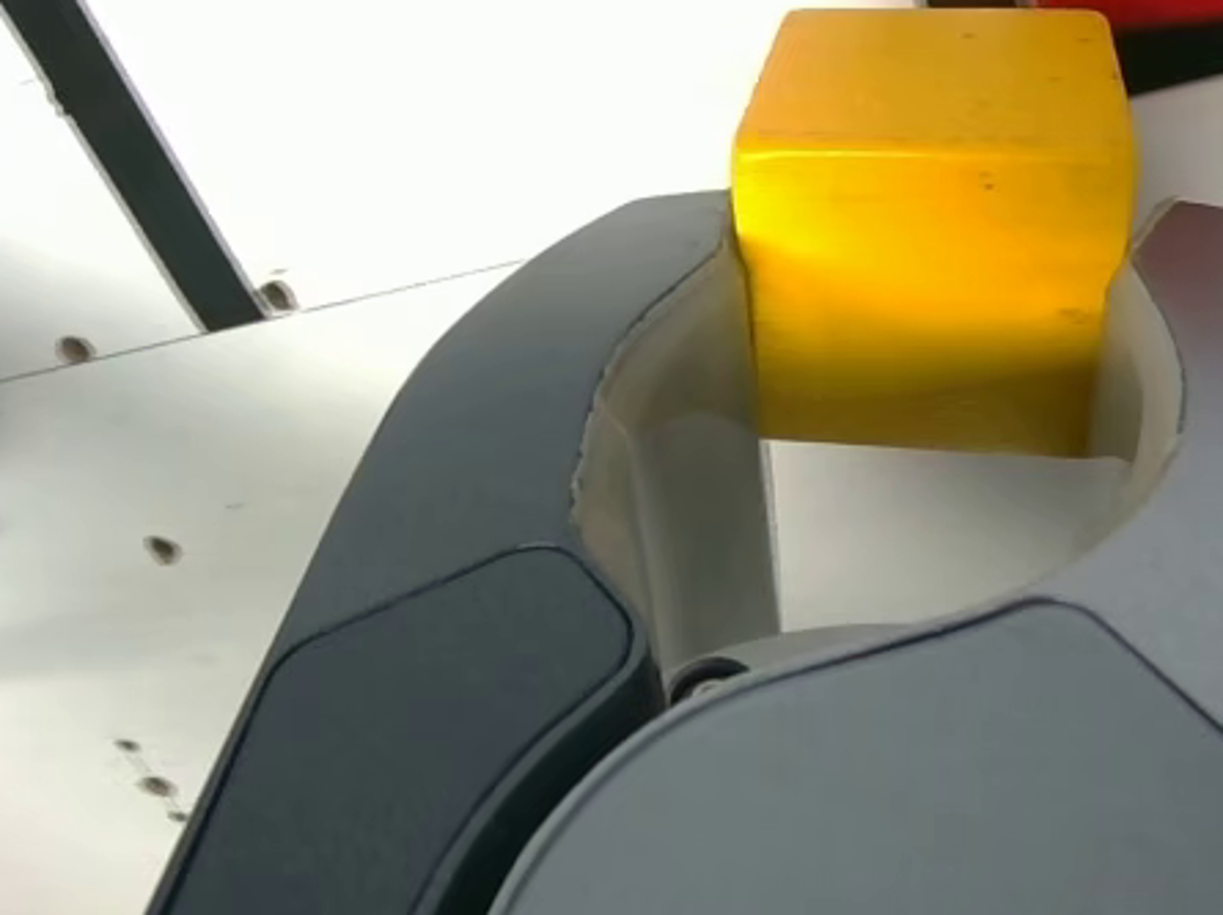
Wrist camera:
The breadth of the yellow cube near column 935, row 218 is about 3.9 centimeters.
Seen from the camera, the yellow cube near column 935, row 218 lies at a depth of 10.5 centimeters.
